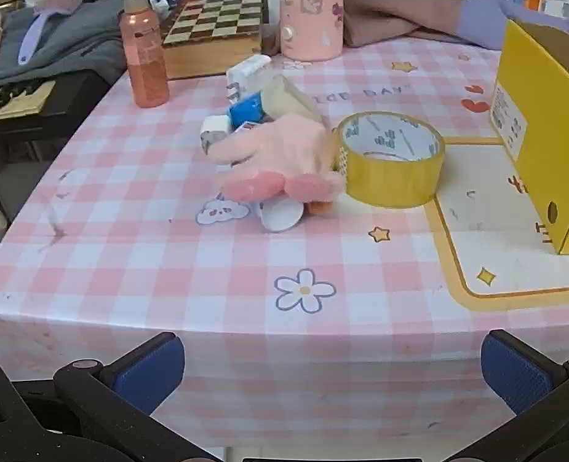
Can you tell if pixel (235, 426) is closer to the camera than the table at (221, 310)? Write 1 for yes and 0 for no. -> 0
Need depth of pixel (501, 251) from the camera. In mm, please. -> About 315 mm.
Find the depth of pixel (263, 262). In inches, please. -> 12.7 in.
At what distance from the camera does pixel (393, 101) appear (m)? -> It's 0.491 m away.
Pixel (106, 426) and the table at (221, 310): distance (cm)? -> About 22.2 cm.
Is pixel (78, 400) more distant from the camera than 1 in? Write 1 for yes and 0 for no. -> 1
